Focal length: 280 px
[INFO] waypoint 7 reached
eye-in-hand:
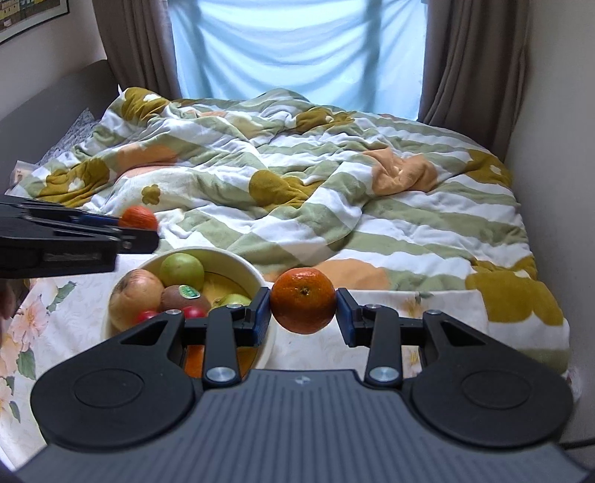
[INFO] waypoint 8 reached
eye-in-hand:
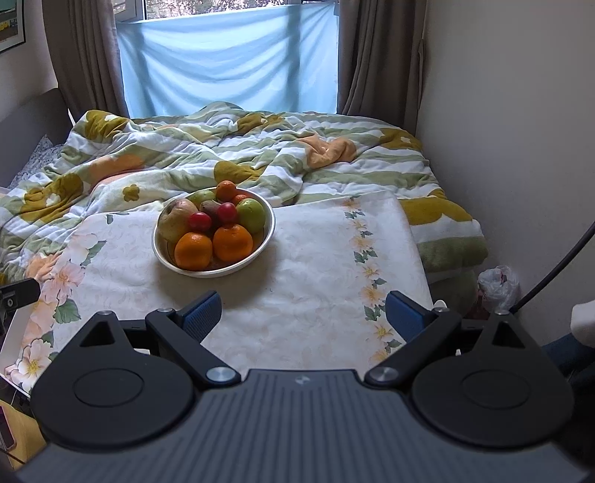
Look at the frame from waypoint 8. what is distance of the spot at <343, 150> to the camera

95.4 centimetres

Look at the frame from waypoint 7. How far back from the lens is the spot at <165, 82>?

117.7 centimetres

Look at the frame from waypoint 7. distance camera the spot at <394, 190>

68.3 centimetres

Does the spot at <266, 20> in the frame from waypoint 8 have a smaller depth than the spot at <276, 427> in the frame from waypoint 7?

nope

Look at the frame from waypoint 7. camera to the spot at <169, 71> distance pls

113.5 centimetres

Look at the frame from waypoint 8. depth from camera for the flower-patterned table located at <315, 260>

39.6 centimetres

